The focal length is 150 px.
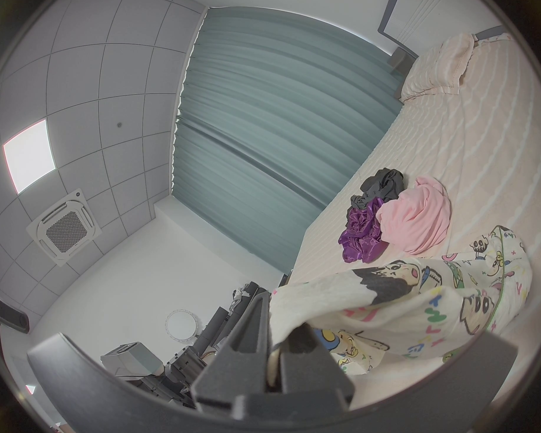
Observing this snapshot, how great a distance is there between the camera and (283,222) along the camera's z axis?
7.026ft

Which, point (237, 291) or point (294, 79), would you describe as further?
point (237, 291)

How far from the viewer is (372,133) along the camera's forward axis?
3.847 feet

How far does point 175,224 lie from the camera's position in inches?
98.97

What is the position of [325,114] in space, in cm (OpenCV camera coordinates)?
(53.4, -97.9, 125.5)

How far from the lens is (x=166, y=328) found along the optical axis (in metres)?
1.649

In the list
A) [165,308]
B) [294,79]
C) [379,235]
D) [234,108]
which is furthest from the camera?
[165,308]

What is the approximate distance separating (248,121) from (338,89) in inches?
39.84

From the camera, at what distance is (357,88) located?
39.91 inches

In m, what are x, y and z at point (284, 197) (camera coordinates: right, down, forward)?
(0.180, -0.238, 1.918)

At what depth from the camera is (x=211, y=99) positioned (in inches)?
60.86

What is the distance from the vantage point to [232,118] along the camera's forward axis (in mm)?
1601

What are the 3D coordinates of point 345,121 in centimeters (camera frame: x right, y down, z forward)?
(72.2, -90.0, 122.0)

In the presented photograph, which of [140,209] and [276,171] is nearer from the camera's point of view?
[276,171]

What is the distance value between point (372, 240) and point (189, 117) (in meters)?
2.531

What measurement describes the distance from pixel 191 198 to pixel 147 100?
1.797 metres

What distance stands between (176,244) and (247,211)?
63.78 inches

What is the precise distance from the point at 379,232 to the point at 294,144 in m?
1.362

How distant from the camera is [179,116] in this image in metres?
1.839

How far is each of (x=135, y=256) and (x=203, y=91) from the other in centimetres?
286.7

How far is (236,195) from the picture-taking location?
87.18 inches

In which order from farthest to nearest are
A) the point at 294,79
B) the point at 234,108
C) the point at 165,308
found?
the point at 165,308 > the point at 234,108 > the point at 294,79

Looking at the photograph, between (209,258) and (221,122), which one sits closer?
(221,122)
